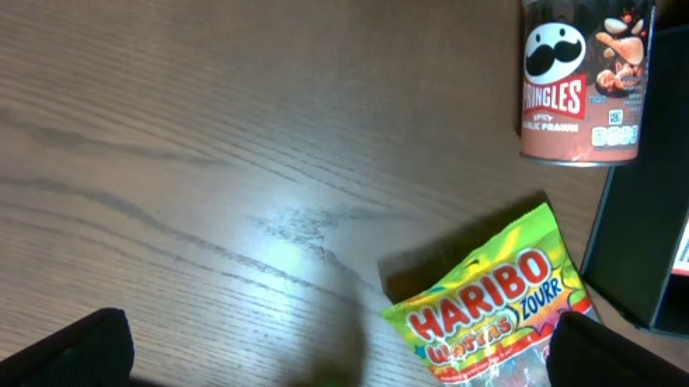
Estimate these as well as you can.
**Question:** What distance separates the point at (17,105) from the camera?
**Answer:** 13.2 inches

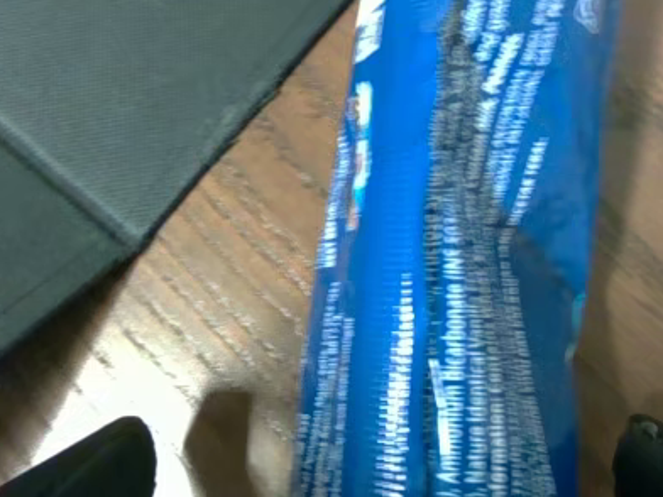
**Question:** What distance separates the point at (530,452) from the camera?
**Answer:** 2.8 inches

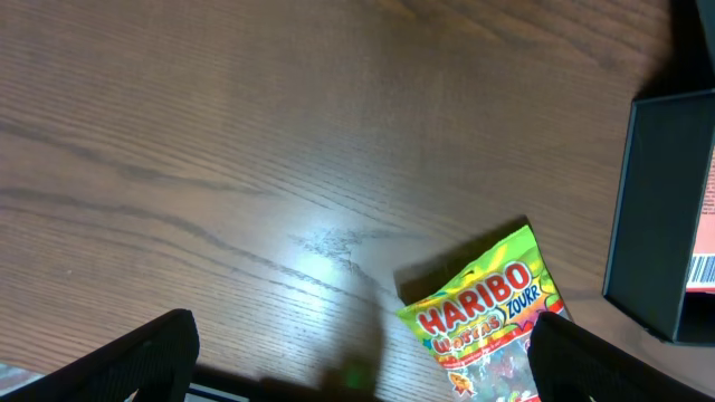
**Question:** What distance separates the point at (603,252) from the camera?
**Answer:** 13.1 inches

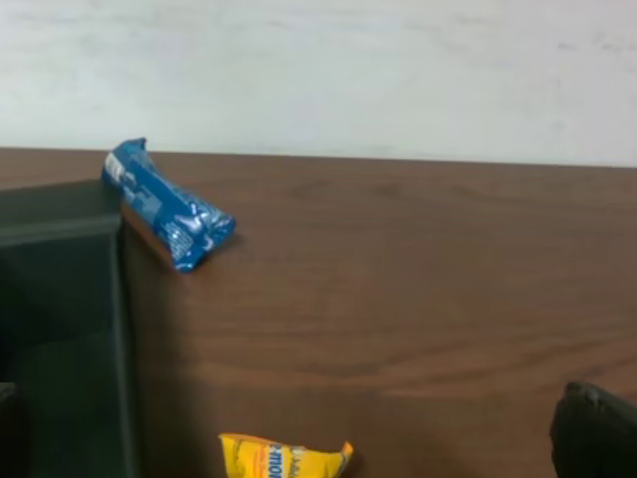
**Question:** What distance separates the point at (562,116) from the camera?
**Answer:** 23.5 inches

